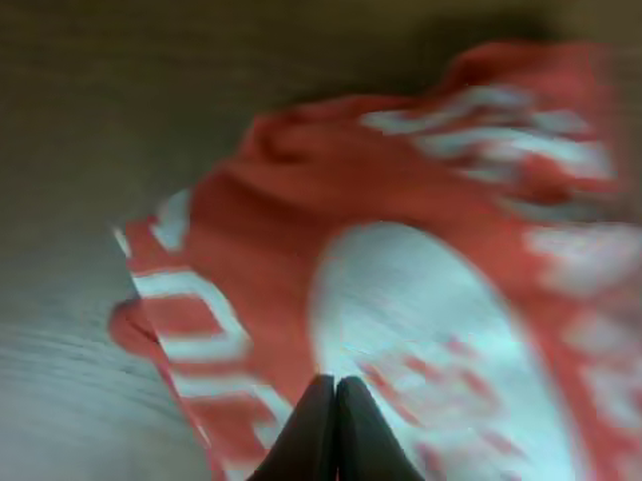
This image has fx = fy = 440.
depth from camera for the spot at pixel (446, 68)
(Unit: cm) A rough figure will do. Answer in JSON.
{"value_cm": 16}

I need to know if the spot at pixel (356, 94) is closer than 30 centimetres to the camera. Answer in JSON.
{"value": true}

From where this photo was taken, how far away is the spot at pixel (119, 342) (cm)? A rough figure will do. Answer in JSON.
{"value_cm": 23}

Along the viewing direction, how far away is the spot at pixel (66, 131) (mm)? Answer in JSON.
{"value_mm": 216}

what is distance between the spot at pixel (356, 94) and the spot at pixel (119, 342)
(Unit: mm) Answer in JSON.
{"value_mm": 173}

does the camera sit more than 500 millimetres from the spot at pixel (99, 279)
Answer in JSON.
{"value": false}

